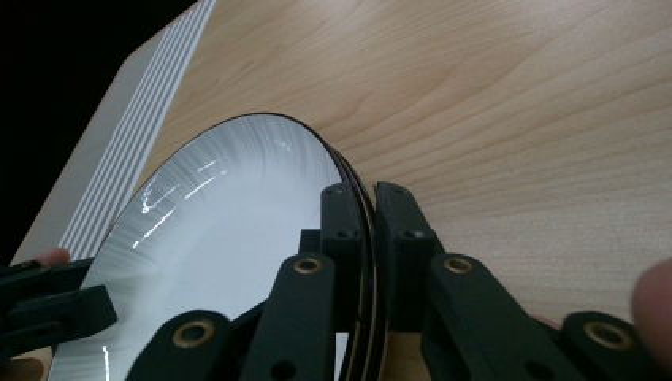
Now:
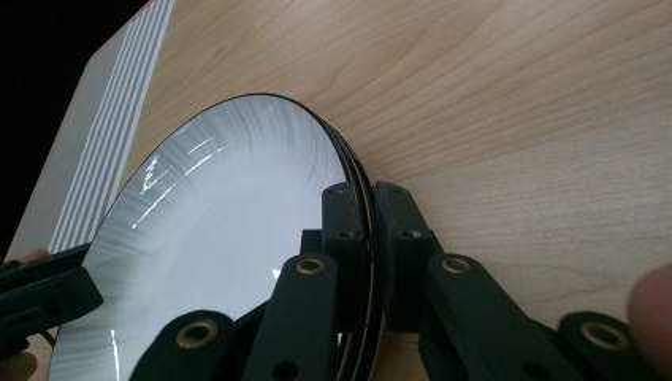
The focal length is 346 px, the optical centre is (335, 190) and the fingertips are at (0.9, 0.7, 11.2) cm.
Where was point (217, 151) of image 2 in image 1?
[232, 167]
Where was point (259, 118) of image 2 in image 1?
[273, 138]
